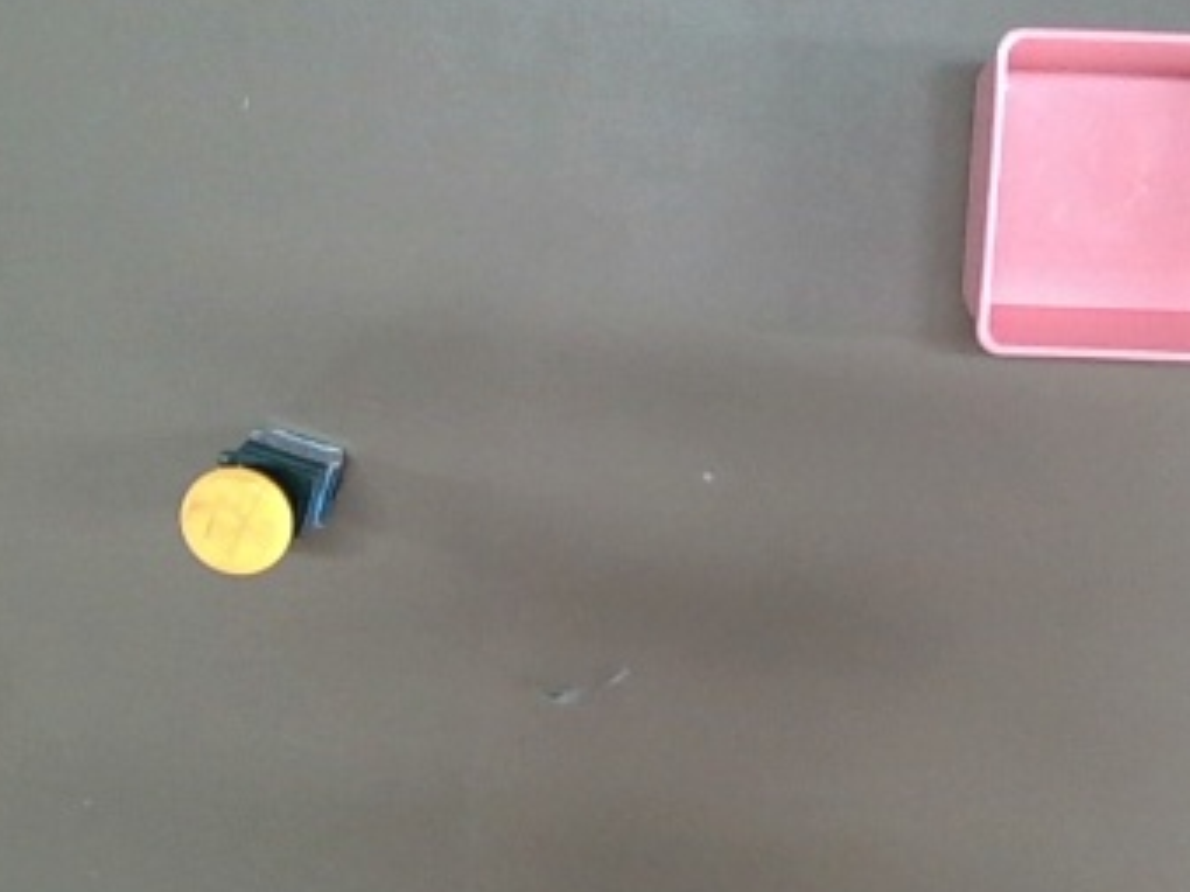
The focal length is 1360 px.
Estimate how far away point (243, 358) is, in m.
0.53
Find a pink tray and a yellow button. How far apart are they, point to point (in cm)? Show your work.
Pink tray: pixel (1181, 194), depth ≈ 52.0 cm
Yellow button: pixel (239, 526), depth ≈ 46.4 cm
Offset in the image plane ≈ 36.5 cm
Depth offset = 52.0 - 46.4 = 5.6 cm
Straight-line distance = √(offset in the image plane² + depth offset²) = √(36.5² + 5.6²) = 36.9 cm
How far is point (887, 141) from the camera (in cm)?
51.8
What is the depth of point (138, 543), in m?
0.55
